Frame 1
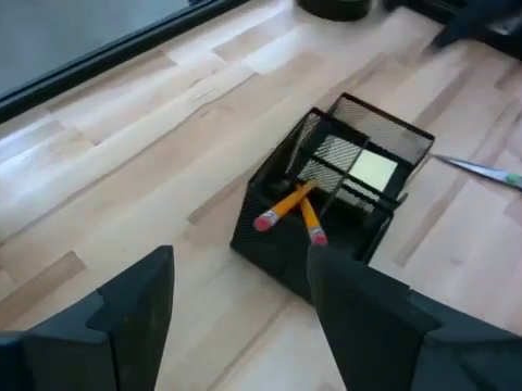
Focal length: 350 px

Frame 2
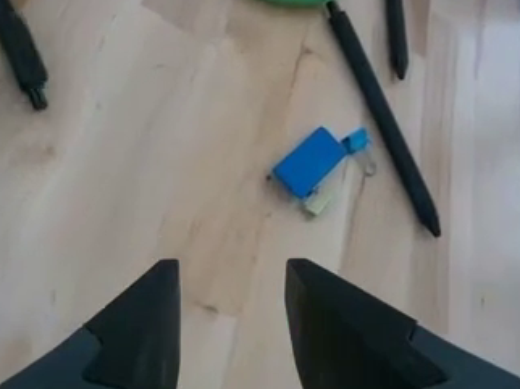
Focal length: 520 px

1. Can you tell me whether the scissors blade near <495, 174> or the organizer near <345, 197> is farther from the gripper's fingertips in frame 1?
the scissors blade
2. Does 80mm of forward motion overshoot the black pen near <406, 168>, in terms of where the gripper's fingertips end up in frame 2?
no
